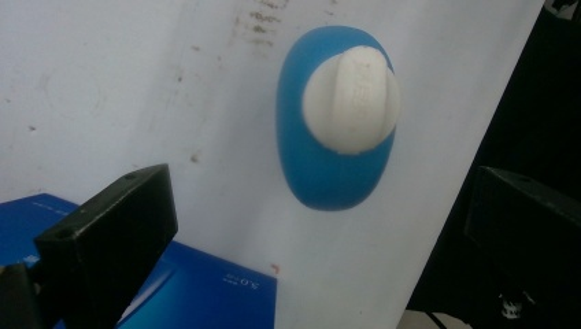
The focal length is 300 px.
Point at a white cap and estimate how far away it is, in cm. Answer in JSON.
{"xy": [351, 91], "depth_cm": 8.9}
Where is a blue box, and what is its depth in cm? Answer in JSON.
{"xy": [202, 292], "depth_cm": 23.4}
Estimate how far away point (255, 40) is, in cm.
27.4
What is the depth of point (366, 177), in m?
0.128
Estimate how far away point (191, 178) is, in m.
0.290
